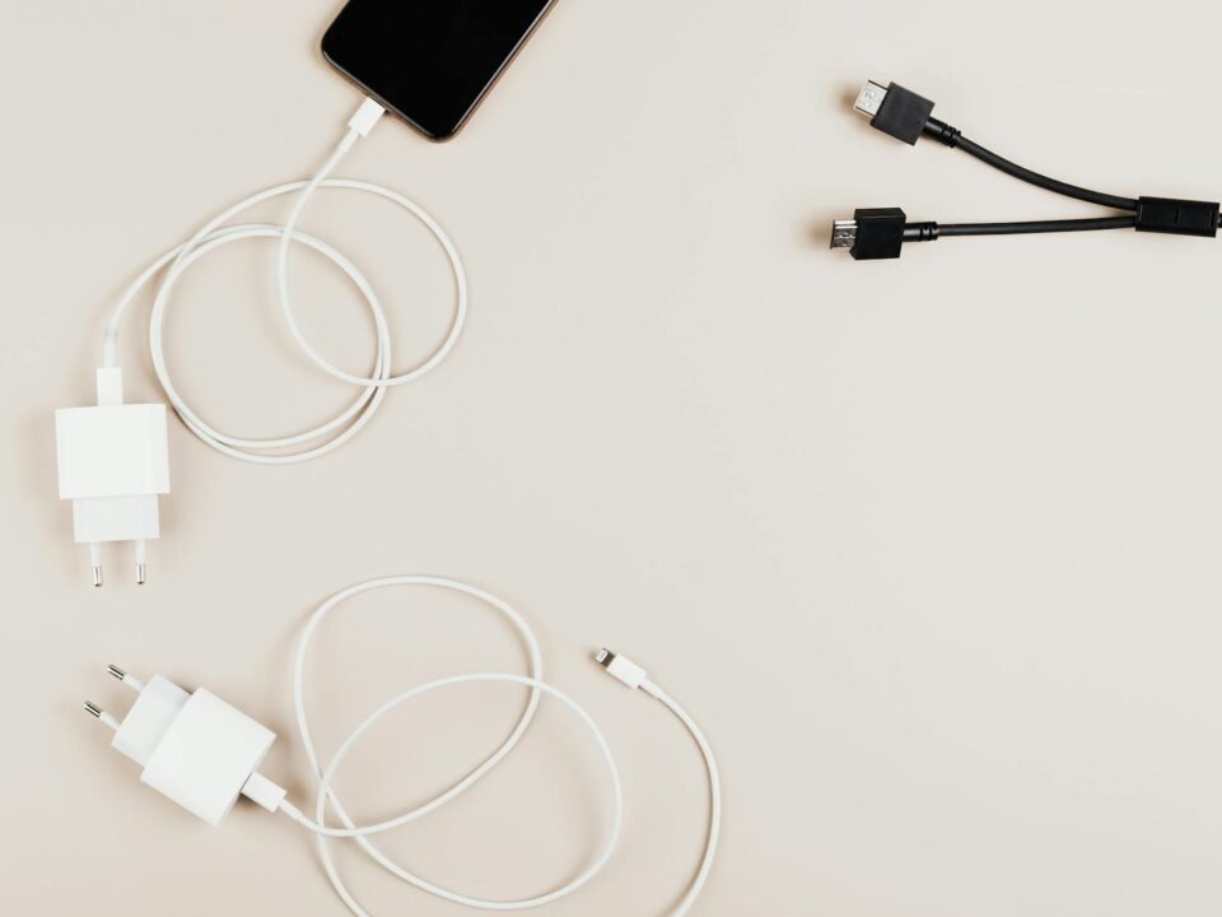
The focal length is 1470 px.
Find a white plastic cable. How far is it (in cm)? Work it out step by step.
Location: (285, 236)
Endpoints: (178, 414), (410, 200)
Apparent size = √((410 − 178)² + (414 − 200)²) = 316 px
Actual size ≈ 13.5 cm
Distance = focal length × actual size ÷ apparent size = 1470 × 13.5 ÷ 316 = 62.8 cm
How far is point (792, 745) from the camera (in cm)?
63.6
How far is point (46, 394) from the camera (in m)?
0.637
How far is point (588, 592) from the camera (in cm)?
63.6
